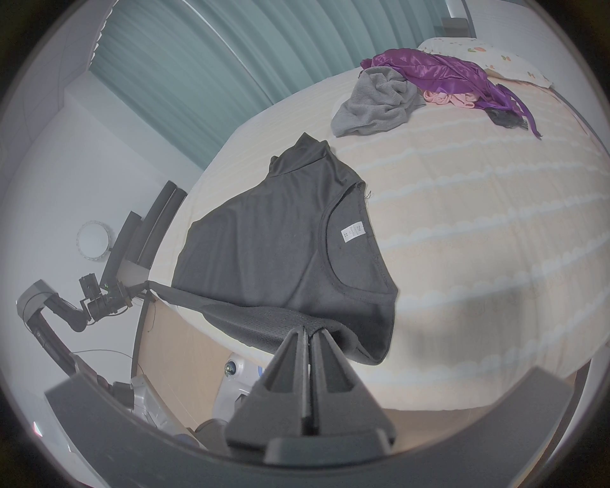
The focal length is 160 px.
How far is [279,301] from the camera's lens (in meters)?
0.231

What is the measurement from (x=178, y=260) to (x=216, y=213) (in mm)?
238

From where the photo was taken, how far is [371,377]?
0.138 m

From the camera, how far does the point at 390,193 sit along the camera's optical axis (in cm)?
22.2

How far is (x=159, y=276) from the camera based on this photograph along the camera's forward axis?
59.0 centimetres

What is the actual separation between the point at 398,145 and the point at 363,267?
0.241 meters

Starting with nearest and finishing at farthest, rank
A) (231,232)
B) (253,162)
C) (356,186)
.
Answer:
(356,186)
(231,232)
(253,162)

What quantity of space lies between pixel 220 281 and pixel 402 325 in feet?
1.085

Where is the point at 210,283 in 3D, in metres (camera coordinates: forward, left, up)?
(0.339, 0.214, -0.089)

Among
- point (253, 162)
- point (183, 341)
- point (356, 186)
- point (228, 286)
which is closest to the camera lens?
point (356, 186)

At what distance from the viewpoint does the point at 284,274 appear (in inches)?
9.83

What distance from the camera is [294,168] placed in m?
0.360

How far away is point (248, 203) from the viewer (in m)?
0.394

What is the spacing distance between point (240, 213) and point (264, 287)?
0.220 meters

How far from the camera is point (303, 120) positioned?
51.9cm

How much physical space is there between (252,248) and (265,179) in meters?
0.201

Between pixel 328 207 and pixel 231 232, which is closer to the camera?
pixel 328 207

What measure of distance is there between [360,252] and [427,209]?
0.354ft

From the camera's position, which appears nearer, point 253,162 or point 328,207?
point 328,207

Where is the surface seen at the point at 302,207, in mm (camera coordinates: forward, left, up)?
(293, 4, 65)

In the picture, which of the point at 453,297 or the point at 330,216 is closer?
the point at 453,297

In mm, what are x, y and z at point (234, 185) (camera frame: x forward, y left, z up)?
(526, 242, 204)

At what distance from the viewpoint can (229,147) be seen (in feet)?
3.092
